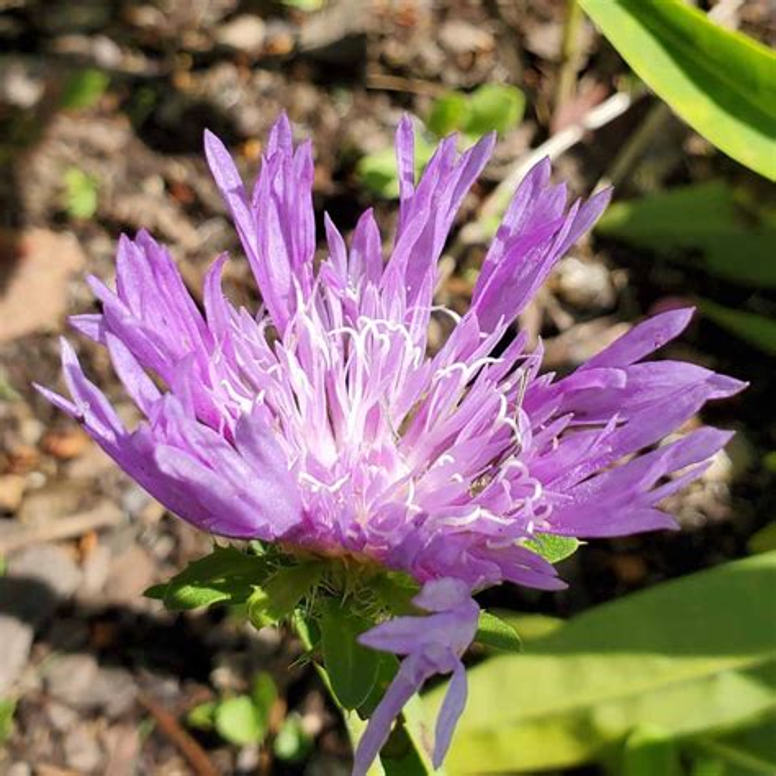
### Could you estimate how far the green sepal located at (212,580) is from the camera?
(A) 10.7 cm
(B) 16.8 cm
(B)

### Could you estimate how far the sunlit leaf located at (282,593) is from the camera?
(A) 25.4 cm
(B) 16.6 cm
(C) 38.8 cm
(B)

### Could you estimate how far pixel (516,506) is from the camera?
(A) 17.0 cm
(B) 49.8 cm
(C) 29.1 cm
(A)

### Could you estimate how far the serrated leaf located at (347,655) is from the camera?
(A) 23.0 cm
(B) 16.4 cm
(B)

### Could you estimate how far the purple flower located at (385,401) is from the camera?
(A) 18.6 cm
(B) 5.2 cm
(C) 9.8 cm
(A)

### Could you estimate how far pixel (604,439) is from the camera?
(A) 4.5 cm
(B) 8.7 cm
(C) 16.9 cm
(C)

